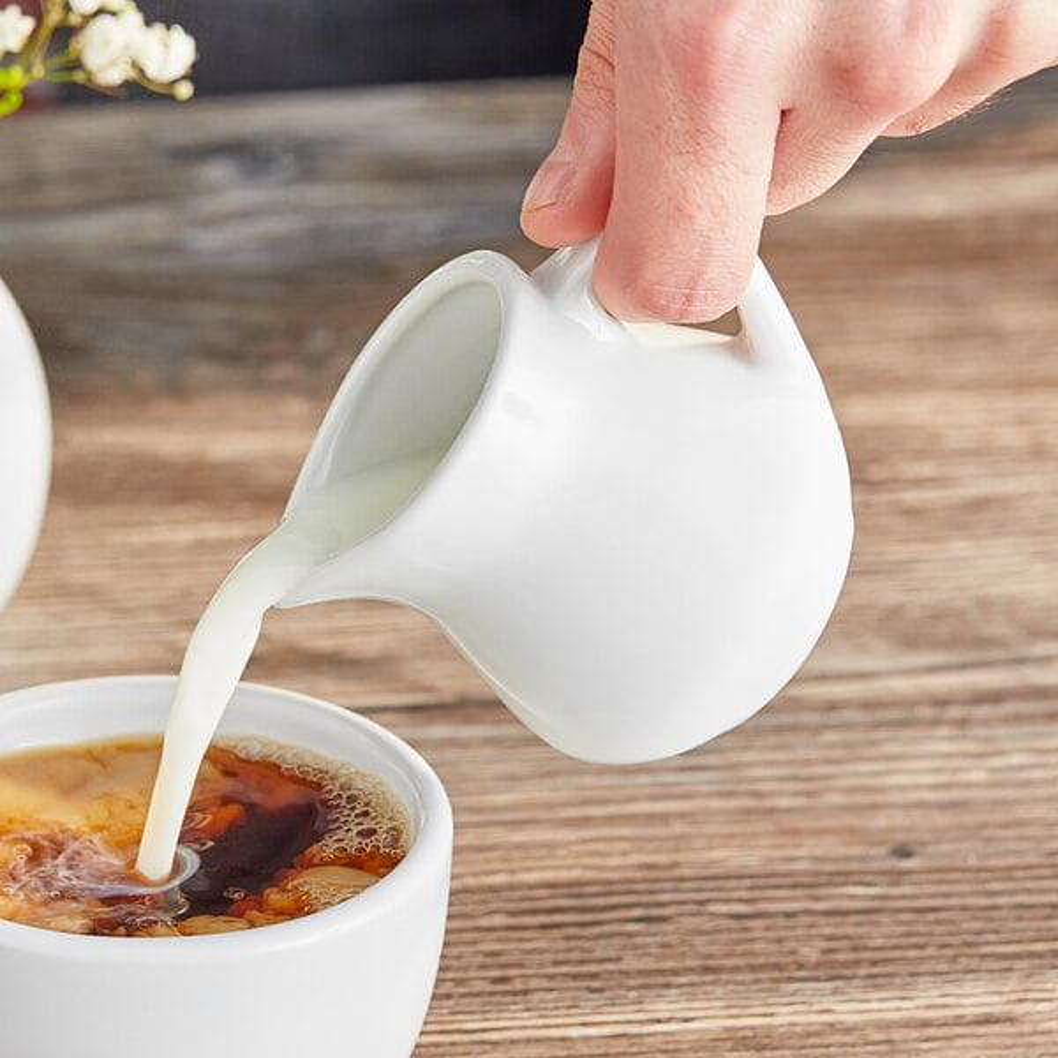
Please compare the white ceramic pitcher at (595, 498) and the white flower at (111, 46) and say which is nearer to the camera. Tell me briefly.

The white ceramic pitcher is nearer.

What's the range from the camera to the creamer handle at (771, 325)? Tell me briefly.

Close to 18.0 inches.

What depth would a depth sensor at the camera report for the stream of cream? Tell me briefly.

The depth is 18.5 inches.

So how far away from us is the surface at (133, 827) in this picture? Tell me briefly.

Around 19.1 inches.

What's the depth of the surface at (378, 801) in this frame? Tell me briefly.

It's 19.0 inches away.

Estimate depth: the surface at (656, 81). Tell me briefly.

16.4 inches or so.

